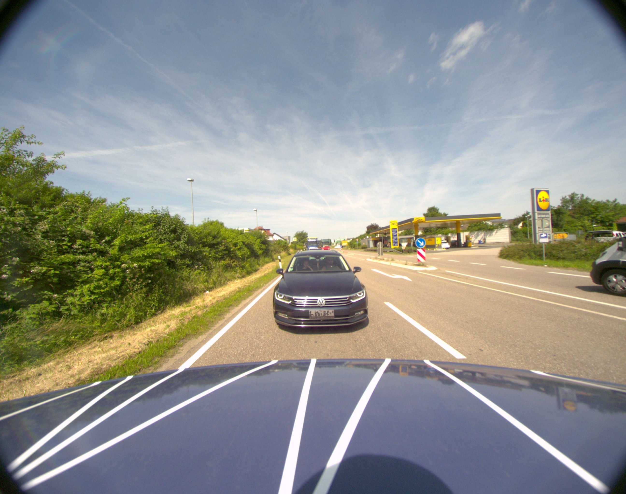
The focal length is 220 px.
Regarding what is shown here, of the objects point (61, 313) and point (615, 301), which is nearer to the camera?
point (61, 313)

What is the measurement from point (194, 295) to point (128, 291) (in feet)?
9.24

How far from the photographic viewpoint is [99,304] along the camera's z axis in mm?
5891

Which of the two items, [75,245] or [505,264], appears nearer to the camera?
[75,245]

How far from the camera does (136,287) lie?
669 centimetres

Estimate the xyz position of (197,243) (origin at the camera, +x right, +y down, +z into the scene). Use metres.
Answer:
(-6.92, -0.34, 13.04)

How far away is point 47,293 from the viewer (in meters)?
5.38

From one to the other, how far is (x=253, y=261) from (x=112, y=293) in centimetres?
1377

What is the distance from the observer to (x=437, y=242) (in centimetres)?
3783

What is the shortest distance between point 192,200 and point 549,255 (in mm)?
29683

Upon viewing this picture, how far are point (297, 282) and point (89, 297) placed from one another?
220 inches

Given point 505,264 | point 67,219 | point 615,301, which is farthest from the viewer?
point 505,264

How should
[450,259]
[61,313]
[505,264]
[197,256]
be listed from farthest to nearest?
[450,259] > [505,264] > [197,256] > [61,313]

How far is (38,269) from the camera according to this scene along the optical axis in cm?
521

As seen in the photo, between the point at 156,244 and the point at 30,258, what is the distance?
369 cm

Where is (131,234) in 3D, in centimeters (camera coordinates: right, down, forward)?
(-615, -51, 738)

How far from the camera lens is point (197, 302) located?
28.6 ft

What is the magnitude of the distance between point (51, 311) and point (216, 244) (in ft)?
30.0

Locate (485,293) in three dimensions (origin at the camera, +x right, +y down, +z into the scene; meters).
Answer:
(5.50, 1.42, 7.07)

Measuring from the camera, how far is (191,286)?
389 inches

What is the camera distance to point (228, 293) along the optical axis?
9.05 metres

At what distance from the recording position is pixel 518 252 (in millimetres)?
17099
